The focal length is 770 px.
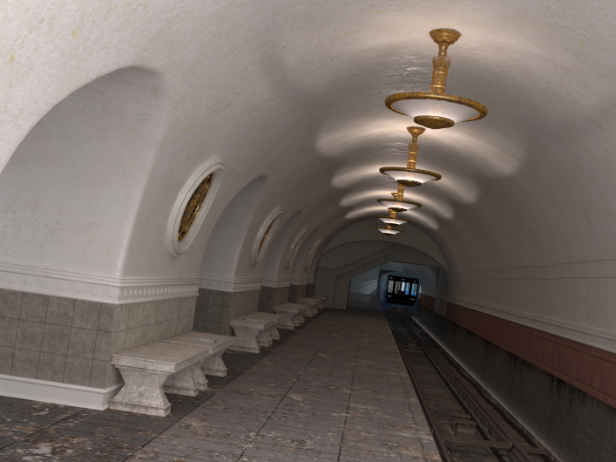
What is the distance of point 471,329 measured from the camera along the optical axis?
932 inches

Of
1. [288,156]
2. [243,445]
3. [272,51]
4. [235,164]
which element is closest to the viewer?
[243,445]

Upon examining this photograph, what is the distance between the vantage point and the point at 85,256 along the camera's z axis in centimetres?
725

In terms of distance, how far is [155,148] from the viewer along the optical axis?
22.6 feet

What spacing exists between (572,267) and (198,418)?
7.18m

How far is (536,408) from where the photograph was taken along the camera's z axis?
14.4m

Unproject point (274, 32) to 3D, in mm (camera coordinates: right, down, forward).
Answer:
(-292, -1712, 6684)

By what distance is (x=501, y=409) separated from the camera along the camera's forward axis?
17323 mm

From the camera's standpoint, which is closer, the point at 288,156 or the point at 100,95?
the point at 100,95

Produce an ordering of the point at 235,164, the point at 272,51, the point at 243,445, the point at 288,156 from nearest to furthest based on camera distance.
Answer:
the point at 243,445
the point at 272,51
the point at 235,164
the point at 288,156

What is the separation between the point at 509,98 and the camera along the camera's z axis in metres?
9.21

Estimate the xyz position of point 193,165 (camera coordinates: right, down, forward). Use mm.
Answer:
(-1207, -697, 8219)

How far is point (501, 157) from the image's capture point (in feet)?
39.8

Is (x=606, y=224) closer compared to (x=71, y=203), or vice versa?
(x=71, y=203)

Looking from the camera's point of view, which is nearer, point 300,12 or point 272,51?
point 300,12

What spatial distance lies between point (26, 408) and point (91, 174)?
2.14 metres

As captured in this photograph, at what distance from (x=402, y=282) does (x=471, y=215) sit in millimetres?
29291

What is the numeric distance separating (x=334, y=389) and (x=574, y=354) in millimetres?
4146

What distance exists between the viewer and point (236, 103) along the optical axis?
7.85 meters

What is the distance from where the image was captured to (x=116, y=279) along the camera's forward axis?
7.21 meters

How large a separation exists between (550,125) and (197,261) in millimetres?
4772

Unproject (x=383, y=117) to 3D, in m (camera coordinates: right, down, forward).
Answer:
(1.14, -1.71, 11.62)

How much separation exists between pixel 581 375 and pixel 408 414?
373 cm
